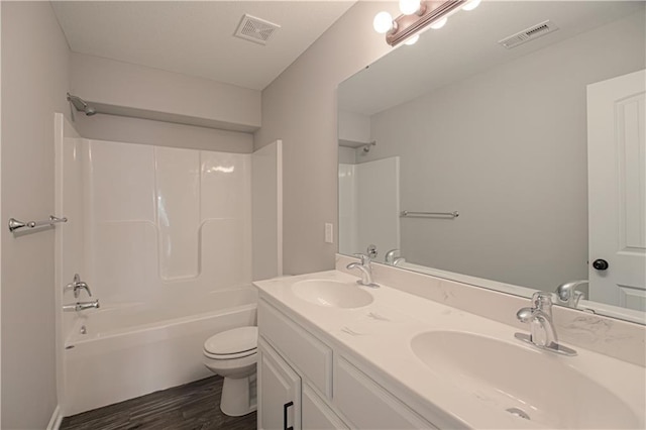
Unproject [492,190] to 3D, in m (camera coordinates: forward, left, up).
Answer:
(1.04, -0.62, 0.09)

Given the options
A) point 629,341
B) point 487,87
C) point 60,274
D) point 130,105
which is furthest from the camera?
point 130,105

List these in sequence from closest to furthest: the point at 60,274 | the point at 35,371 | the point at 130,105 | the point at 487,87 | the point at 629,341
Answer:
the point at 629,341 → the point at 487,87 → the point at 35,371 → the point at 60,274 → the point at 130,105

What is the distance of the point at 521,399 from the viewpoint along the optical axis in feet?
2.41

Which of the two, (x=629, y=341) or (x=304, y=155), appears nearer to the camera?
(x=629, y=341)

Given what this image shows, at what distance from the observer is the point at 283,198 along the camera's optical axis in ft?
7.82

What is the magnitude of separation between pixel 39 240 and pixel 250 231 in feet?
5.57

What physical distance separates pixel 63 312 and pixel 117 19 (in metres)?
1.84

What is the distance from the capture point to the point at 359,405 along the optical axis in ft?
2.49

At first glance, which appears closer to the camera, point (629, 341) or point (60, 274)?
point (629, 341)

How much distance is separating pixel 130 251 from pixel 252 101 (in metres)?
1.74

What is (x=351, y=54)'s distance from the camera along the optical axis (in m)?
1.65

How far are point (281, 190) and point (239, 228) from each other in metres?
0.85

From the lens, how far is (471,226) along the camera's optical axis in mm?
1107

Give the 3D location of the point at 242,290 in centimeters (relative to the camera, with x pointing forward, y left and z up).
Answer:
(293, 83, -78)

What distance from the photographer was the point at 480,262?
106 cm

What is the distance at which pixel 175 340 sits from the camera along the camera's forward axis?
81.4 inches

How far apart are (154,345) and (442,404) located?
2.11 meters

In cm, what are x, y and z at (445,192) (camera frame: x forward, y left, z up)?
(121, -52, 10)

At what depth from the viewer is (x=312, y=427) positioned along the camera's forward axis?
3.20 ft

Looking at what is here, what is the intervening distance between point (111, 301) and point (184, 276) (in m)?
0.57

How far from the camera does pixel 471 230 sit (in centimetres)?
111

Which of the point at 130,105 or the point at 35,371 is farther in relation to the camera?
the point at 130,105
